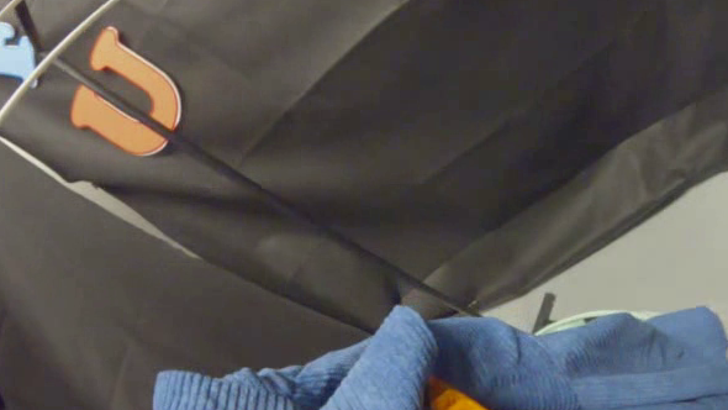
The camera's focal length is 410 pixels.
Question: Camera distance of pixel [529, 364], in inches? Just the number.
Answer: 5.8

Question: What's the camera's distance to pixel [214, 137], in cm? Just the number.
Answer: 87.1

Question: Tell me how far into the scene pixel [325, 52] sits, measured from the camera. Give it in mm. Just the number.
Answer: 744

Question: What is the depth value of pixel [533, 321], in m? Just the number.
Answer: 1.101

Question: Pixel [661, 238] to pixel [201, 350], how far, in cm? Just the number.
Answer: 131.0

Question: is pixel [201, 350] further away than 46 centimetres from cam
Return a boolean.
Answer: True

